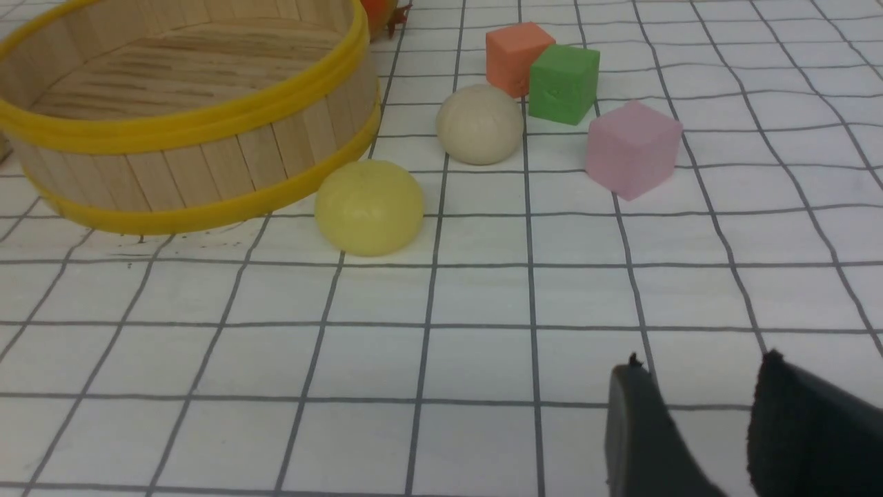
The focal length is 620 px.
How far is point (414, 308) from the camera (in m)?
0.293
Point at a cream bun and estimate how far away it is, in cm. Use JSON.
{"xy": [480, 124], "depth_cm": 35.3}
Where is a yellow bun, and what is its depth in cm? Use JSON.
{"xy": [369, 207], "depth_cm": 30.6}
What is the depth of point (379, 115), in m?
0.415
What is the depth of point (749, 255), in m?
0.302
